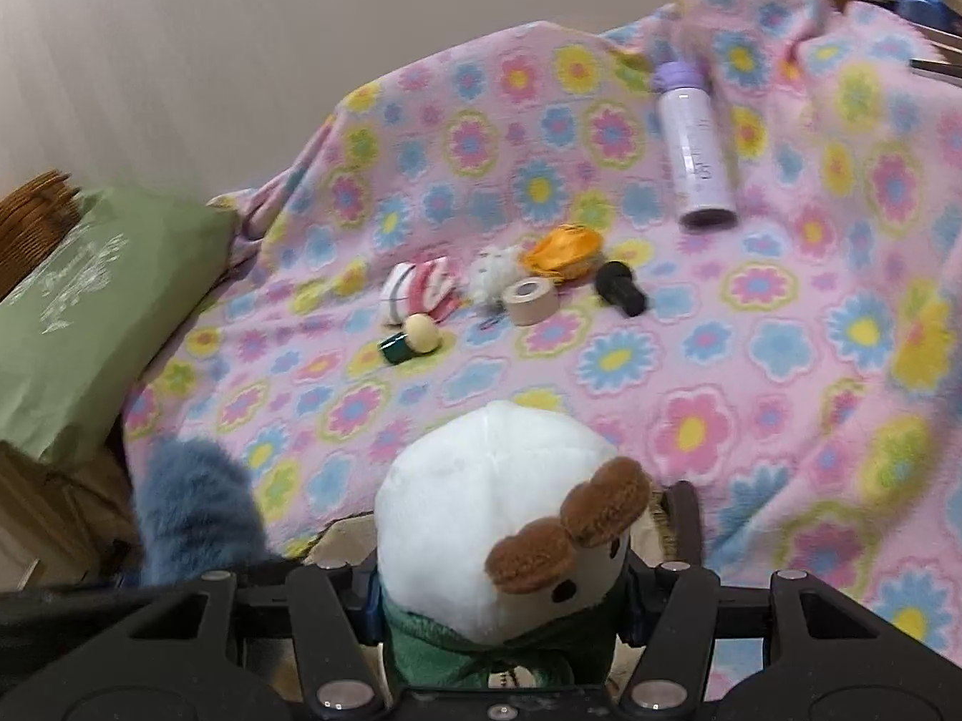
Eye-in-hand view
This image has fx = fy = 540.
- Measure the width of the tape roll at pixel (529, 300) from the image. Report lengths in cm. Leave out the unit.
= 4.8
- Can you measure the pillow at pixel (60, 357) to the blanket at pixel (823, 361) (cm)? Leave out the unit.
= 74.4
